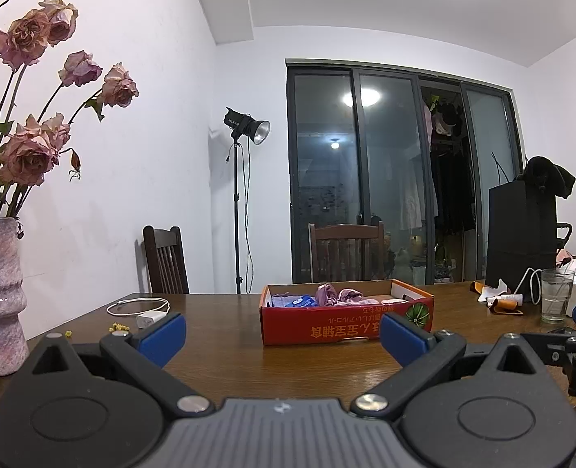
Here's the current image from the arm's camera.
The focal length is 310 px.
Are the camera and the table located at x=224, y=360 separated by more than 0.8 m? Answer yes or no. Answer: No.
